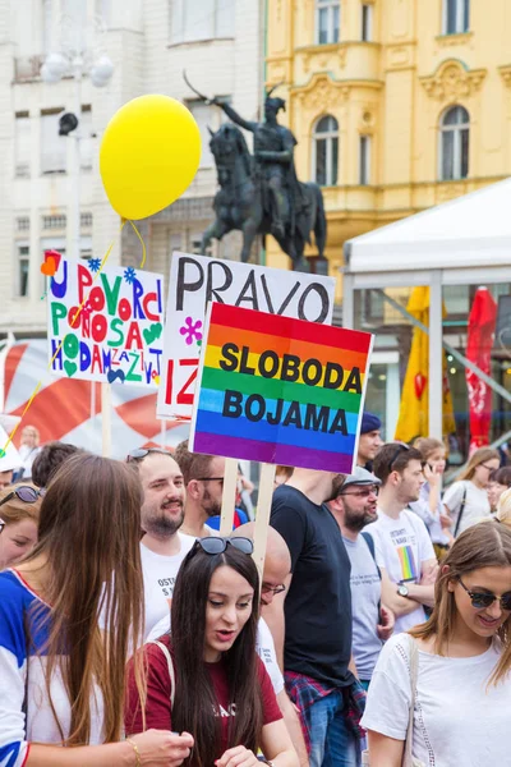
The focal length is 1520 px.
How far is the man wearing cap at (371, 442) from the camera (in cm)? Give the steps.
Edges: (374, 414), (367, 470)
Real size ~ 29.0 cm
Size in pixels = sqrt((374 - 367)**2 + (470 - 414)**2) = 56 px
Depth = focal length * real size / size in pixels = 1520 * 29.0 / 56 = 787.1 cm
